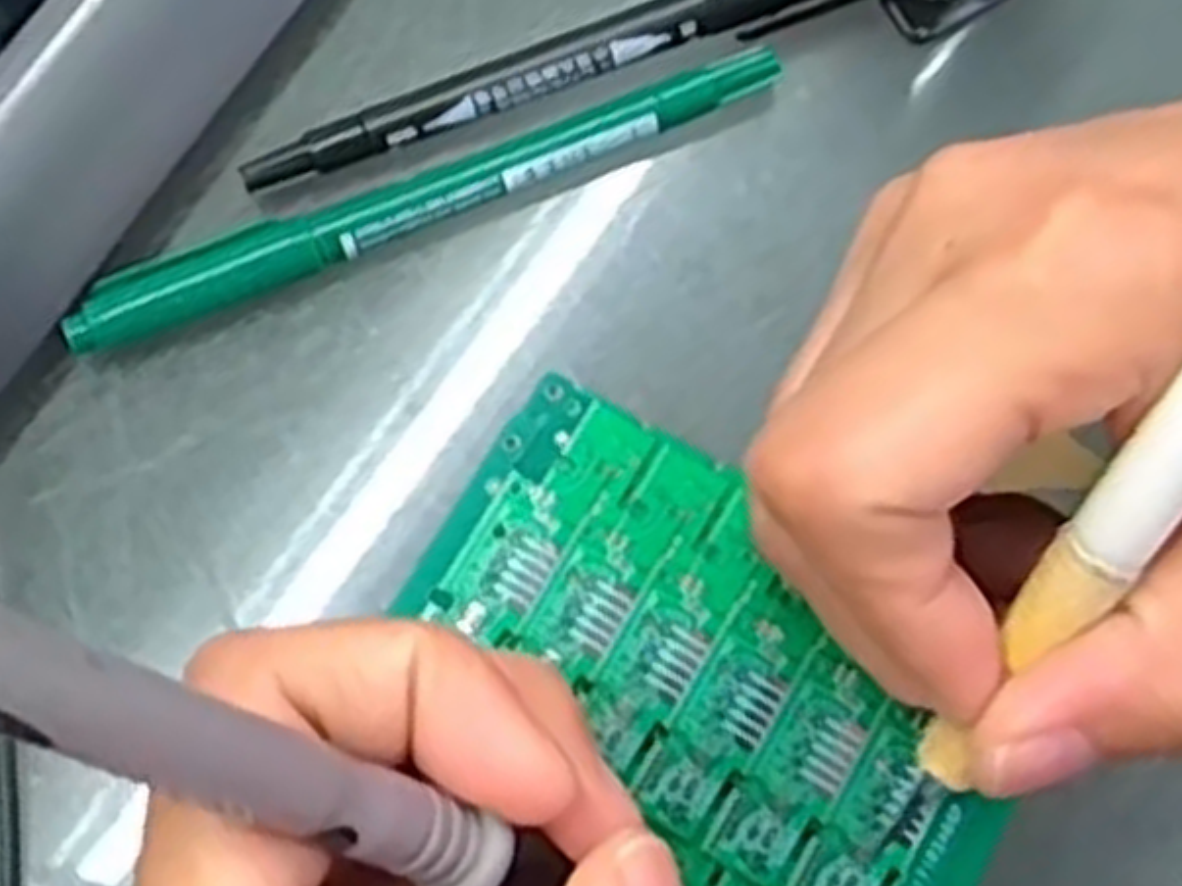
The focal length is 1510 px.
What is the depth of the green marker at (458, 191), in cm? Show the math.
Edge pixels: (58, 332), (777, 59)
Actual span parallel to the image plane: about 14.4 cm
Span in the image = sqrt((777 - 58)^2 + (332 - 59)^2) = 769 px
Distance from the camera = focal length * actual span / span in the image = 1510 * 14.4 / 769 = 28.3 cm
